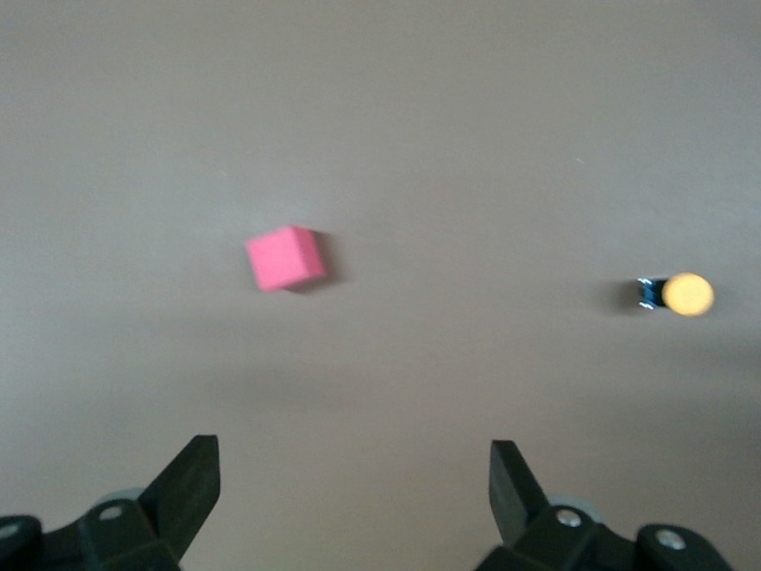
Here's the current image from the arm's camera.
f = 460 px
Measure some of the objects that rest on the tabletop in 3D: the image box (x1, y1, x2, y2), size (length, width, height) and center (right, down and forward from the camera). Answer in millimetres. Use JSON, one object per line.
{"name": "small bottle with yellow cap", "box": [637, 272, 715, 316], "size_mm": [41, 36, 77], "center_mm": [289, 7, 453]}
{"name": "pink cube", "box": [246, 226, 326, 291], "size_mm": [71, 65, 60], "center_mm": [-105, -30, 548]}

